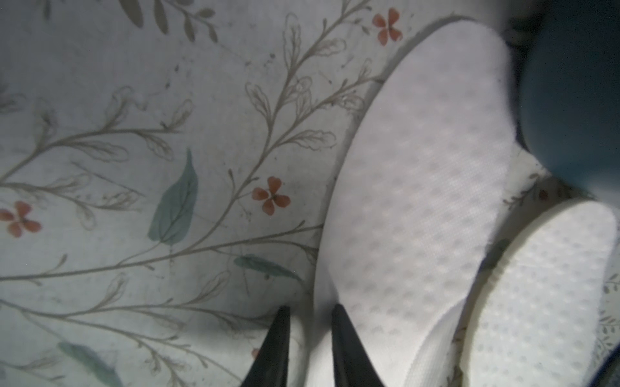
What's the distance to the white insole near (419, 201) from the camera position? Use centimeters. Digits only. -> 9.5
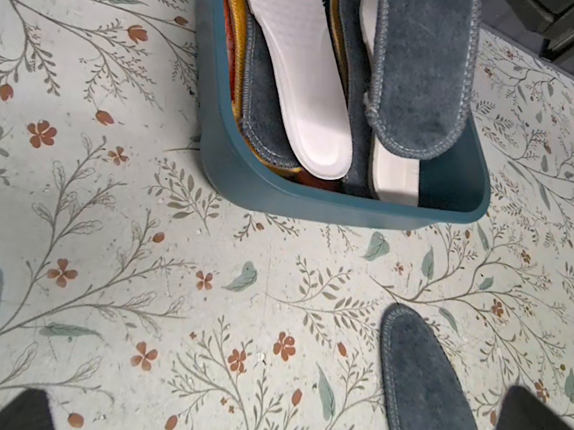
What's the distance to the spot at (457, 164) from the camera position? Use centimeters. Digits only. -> 38.9
